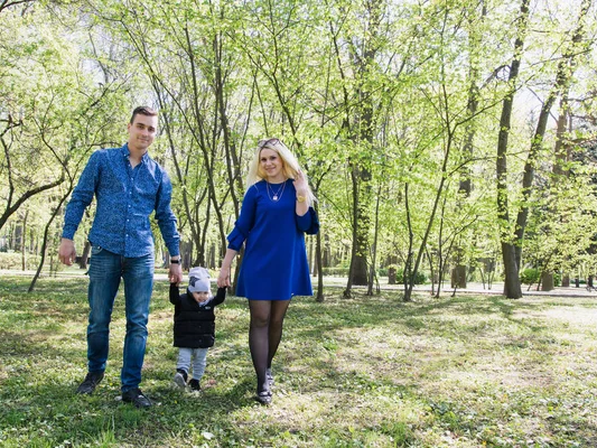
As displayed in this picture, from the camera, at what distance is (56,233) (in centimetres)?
2205

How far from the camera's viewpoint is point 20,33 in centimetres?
1133

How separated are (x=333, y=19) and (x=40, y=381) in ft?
26.4

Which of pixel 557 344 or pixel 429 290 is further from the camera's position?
pixel 429 290

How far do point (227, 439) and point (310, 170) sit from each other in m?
8.66

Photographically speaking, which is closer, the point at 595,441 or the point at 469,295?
the point at 595,441

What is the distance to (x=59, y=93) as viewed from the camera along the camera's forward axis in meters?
11.1

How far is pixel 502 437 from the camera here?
358 cm

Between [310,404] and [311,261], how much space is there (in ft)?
146

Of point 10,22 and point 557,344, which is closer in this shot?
point 557,344

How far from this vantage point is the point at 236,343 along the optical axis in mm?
6527

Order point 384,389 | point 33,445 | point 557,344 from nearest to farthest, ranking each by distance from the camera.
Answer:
point 33,445 < point 384,389 < point 557,344

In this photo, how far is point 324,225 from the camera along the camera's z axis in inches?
680

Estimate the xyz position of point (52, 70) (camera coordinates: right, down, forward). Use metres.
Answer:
(-5.30, -3.31, 10.69)

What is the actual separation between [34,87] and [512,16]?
11.3 m

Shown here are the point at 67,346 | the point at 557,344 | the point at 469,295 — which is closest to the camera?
the point at 67,346

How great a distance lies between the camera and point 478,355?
6.56m

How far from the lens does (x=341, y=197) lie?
555 inches

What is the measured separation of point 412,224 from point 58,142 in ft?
32.9

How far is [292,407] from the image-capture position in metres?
3.91

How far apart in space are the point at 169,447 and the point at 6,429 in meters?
1.06

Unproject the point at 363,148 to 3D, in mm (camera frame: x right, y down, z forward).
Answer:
(1288, -1503, 10064)

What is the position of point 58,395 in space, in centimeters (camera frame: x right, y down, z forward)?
(-185, 132, 383)
